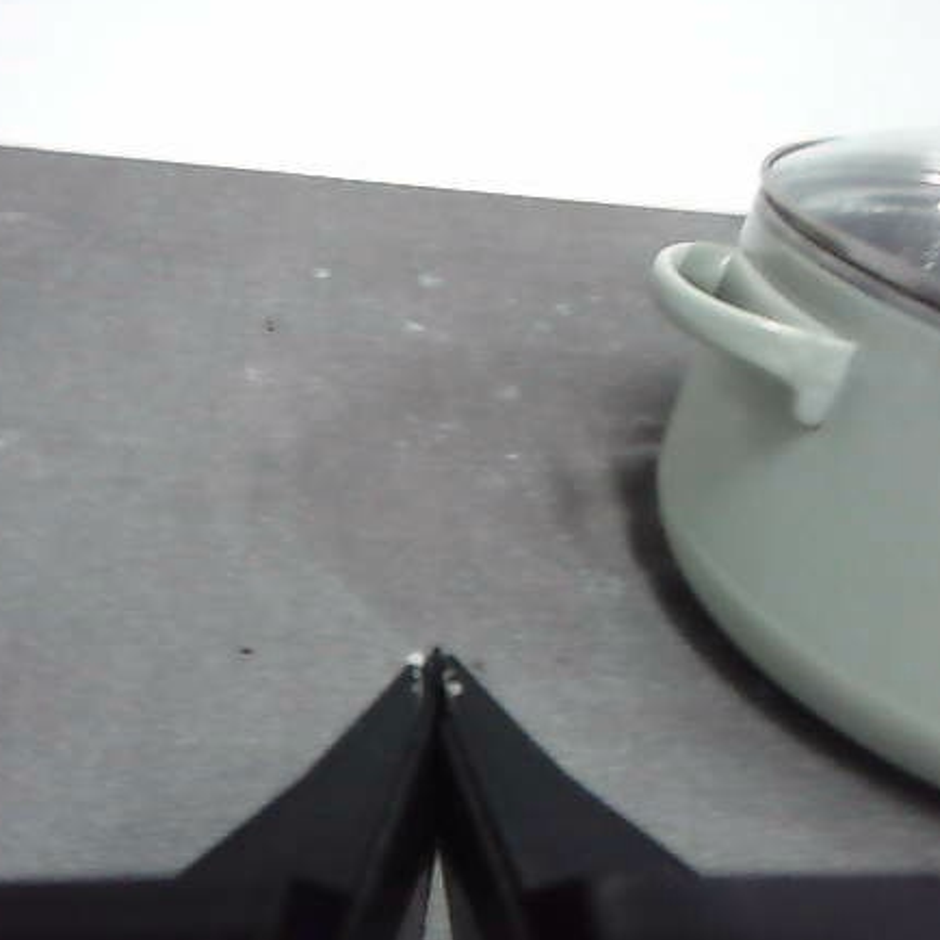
Q: The pot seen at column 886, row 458: left or right of the hand?
A. left
B. right
A: B
Q: How far in the gripper's pointing direction does the pot lie beyond the fingertips?
A. 10.1 inches
B. 4.7 inches
C. 21.5 inches
D. 2.2 inches
A: B
